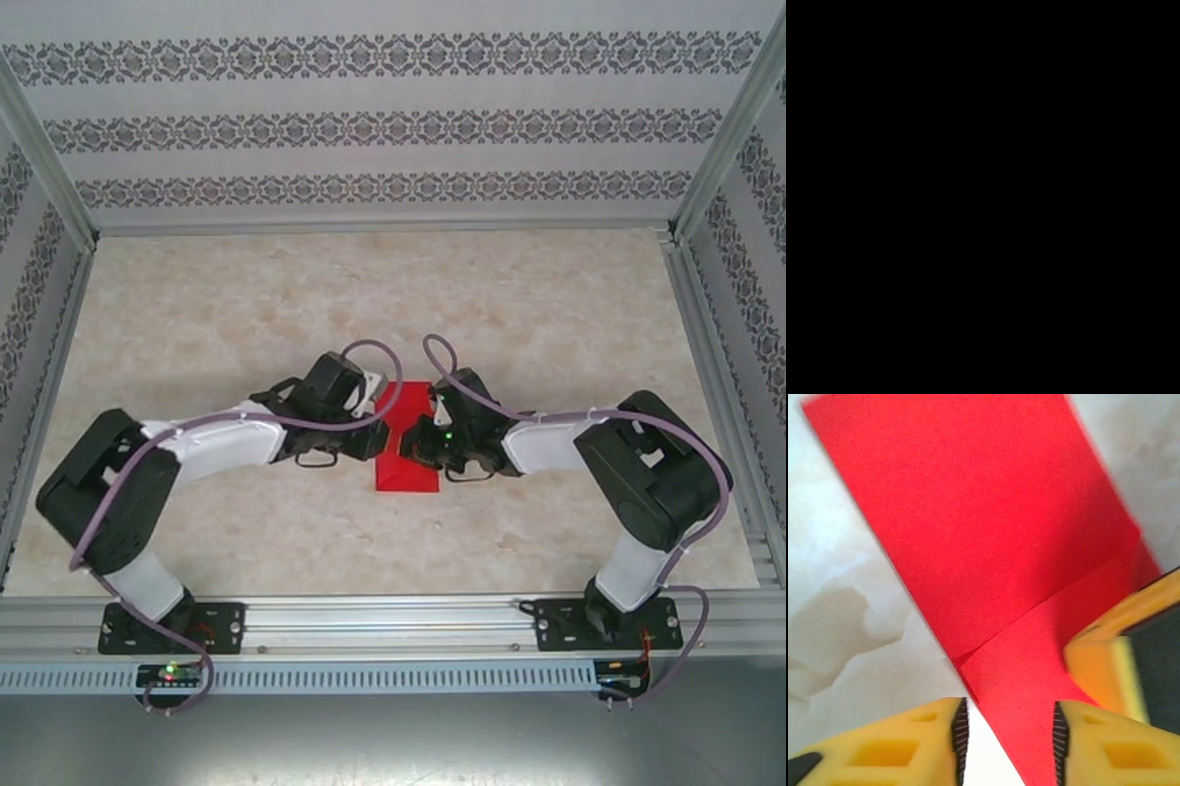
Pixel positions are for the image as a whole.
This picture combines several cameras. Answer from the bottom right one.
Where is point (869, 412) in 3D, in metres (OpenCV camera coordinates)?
(-0.041, -0.064, 0.133)

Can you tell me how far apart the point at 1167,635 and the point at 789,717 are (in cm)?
11.7

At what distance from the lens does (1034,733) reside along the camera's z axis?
0.456ft

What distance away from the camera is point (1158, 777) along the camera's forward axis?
0.057 m

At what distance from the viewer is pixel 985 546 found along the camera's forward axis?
0.459ft

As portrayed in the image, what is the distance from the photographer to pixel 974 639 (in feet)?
0.447

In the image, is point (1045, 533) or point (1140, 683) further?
point (1045, 533)

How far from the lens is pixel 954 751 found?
0.255 feet

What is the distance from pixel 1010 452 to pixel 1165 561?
0.275 feet

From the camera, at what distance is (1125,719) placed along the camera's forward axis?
0.076 m

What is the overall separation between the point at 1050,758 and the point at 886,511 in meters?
0.109

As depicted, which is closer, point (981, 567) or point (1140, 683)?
point (1140, 683)

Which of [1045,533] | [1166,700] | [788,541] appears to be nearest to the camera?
[1166,700]

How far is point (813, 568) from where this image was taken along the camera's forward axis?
0.125 m

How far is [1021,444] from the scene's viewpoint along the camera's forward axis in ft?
0.482

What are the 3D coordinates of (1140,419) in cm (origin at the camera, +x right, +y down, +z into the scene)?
(7.2, -7.8, 16.3)

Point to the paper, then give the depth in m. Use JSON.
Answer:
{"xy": [979, 514], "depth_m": 0.140}

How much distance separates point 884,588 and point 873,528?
0.021 meters
